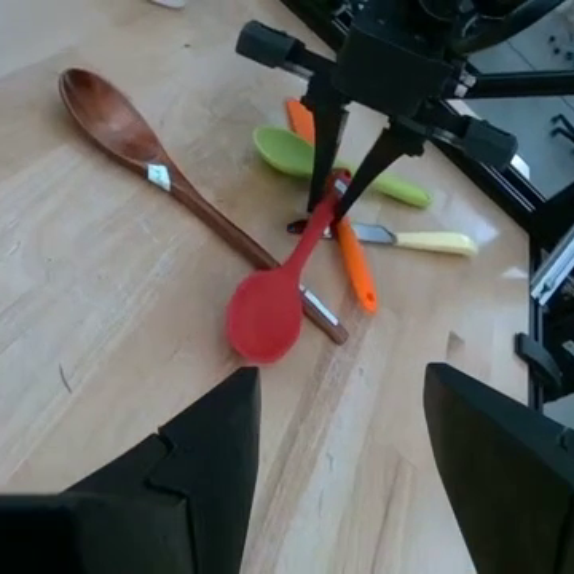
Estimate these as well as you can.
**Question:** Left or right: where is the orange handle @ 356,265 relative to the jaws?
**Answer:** right

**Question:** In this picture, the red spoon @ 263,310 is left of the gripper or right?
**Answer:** left

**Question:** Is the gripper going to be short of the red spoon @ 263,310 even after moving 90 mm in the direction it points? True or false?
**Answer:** true

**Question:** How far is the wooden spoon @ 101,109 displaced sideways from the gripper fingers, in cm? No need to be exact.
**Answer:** 12 cm to the left

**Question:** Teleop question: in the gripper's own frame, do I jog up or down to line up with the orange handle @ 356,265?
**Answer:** down

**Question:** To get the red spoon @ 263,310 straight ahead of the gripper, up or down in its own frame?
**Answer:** down

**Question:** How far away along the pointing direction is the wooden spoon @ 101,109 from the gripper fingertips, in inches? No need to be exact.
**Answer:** around 9 in

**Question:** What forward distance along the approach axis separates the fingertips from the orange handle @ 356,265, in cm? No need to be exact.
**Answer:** around 25 cm

